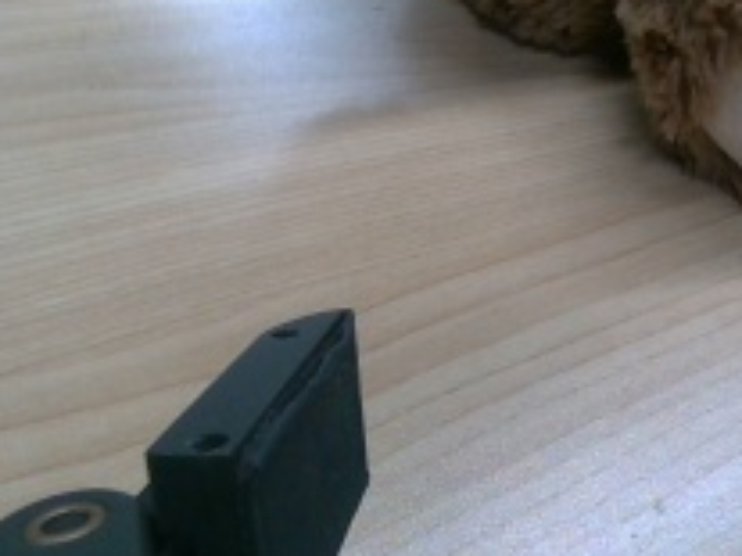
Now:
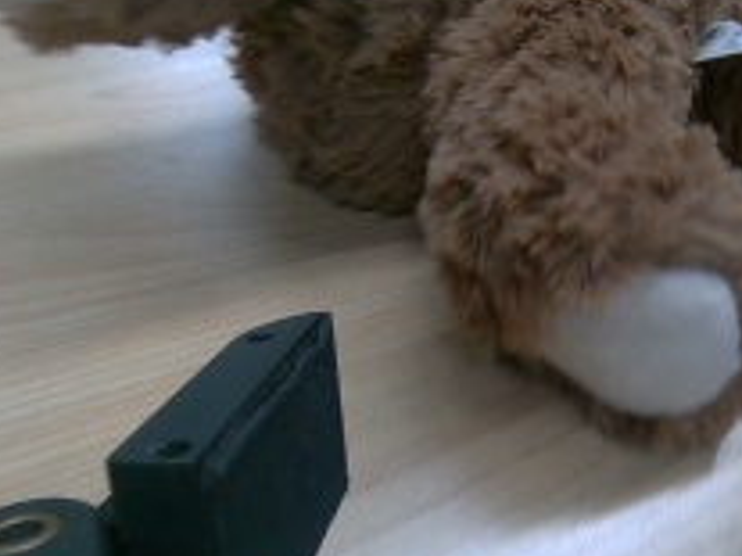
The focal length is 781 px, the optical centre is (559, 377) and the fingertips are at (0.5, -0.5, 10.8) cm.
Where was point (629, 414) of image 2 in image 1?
out of view
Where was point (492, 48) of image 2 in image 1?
out of view
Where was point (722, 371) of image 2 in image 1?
out of view
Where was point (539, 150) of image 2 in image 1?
out of view
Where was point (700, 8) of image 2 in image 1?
out of view
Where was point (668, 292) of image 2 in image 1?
out of view
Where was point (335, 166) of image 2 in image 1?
[527, 1]
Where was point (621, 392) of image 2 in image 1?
out of view
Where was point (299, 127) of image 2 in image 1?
out of view
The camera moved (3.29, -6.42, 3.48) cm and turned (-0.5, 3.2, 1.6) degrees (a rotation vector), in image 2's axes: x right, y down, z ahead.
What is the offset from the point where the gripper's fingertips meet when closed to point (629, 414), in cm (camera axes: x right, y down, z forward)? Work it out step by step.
Same point in image 1: out of view, so can't triangulate
Depth ≈ 19.0 cm
Right of the camera = (x − centre x) × depth ÷ focal length = (629 − 559) × 19.0 ÷ 781 = 1.7 cm
Down from the camera = (y − centre y) × depth ÷ focal length = (414 − 377) × 19.0 ÷ 781 = 0.9 cm
From the fingertips = (right, down, depth) − fingertips = (1.7, 0.9, 19.0) − (0.5, -0.5, 10.8) = (1.2, 1.4, 8.2) cm
Would closing now pinch that exact spot? no
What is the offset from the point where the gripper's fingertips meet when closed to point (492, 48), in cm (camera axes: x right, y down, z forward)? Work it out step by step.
Same point in image 1: out of view, so can't triangulate
Depth ≈ 16.4 cm
Right of the camera = (x − centre x) × depth ÷ focal length = (492 − 559) × 16.4 ÷ 781 = -1.4 cm
Down from the camera = (y − centre y) × depth ÷ focal length = (48 − 377) × 16.4 ÷ 781 = -6.9 cm
From the fingertips = (right, down, depth) − fingertips = (-1.4, -6.9, 16.4) − (0.5, -0.5, 10.8) = (-1.9, -6.4, 5.6) cm
Would closing now pinch that exact spot? no
